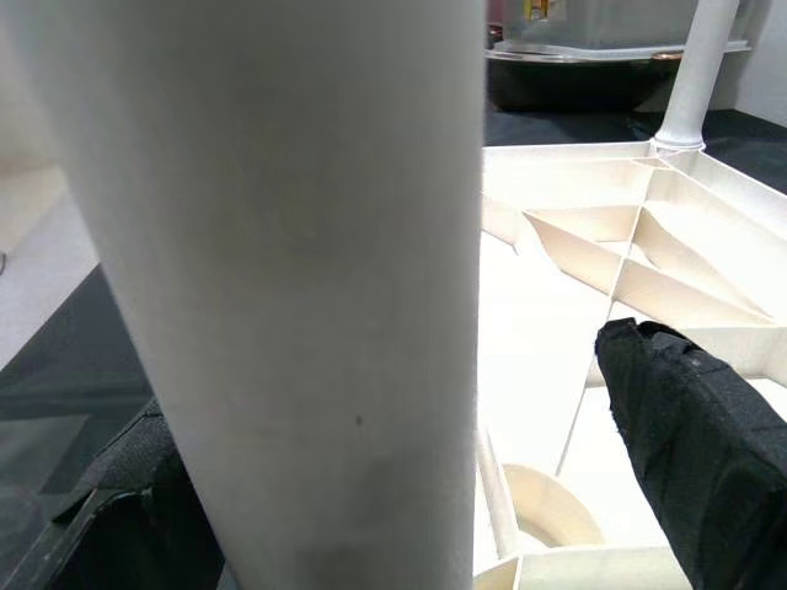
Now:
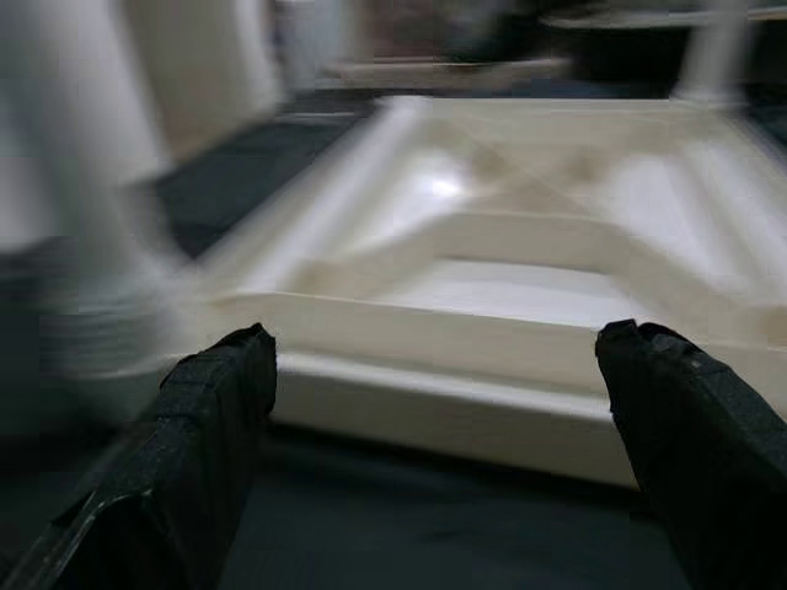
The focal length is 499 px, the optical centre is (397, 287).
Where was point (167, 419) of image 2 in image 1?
on the gripper
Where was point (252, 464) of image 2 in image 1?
on the gripper
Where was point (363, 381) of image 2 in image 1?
out of view
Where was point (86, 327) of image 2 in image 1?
out of view
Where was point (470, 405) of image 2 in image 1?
out of view
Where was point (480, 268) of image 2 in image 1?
hidden
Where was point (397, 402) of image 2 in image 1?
out of view
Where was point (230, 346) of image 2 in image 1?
on the gripper
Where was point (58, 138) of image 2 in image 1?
out of view
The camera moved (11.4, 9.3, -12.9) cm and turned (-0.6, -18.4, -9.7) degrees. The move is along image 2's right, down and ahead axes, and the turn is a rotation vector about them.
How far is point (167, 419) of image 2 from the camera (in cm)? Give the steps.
In image 1: it moves with the camera, so can't triangulate
Depth ≈ 6.8 cm
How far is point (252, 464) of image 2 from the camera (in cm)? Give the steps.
In image 1: it moves with the camera, so can't triangulate
Depth ≈ 8.8 cm
